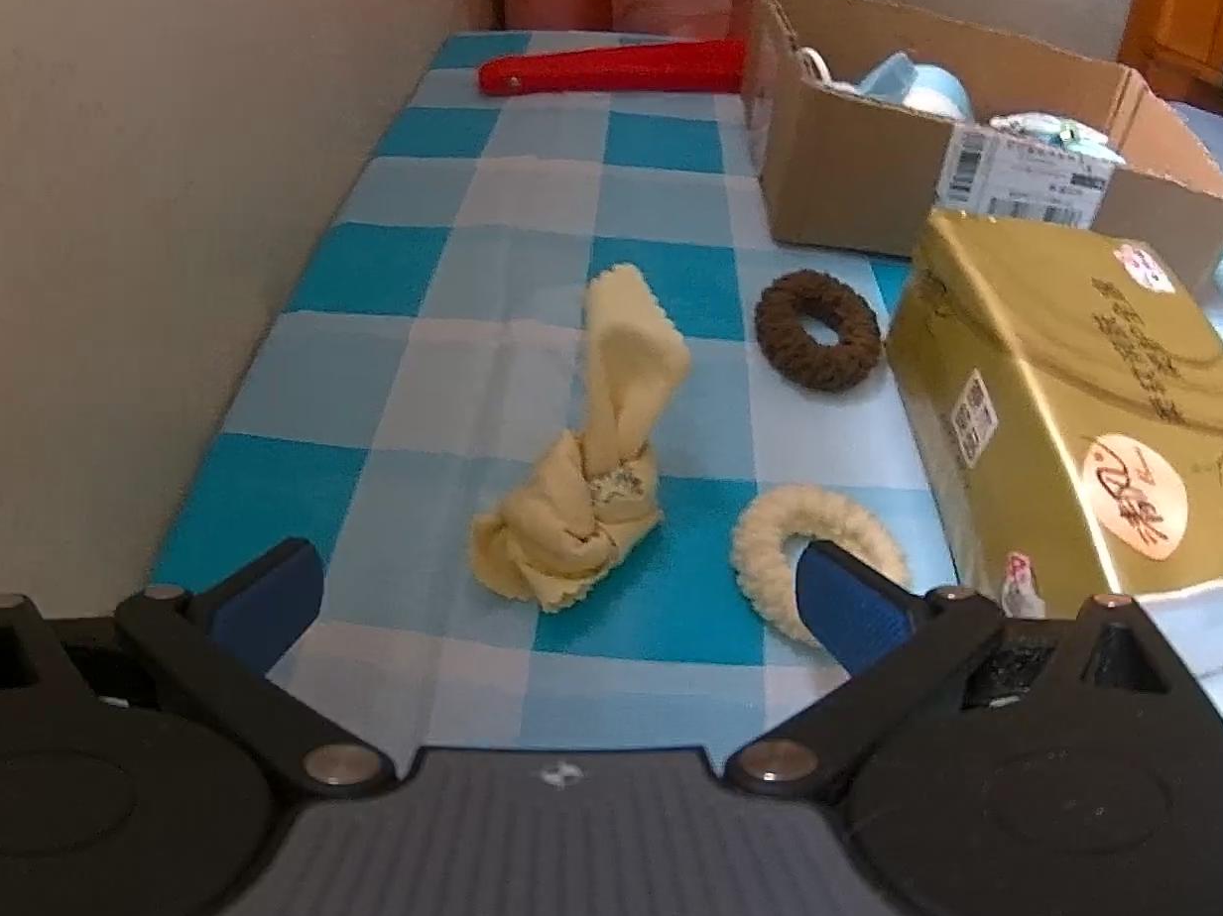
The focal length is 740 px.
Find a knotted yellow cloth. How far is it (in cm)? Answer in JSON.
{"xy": [587, 500], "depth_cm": 17.1}
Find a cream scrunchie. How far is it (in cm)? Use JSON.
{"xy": [796, 509], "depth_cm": 17.9}
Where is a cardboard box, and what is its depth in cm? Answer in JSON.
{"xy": [852, 172], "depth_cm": 24.6}
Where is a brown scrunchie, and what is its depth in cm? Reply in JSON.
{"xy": [807, 293], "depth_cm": 23.7}
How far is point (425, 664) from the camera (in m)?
0.163
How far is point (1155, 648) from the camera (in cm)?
6.7
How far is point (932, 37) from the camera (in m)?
0.316
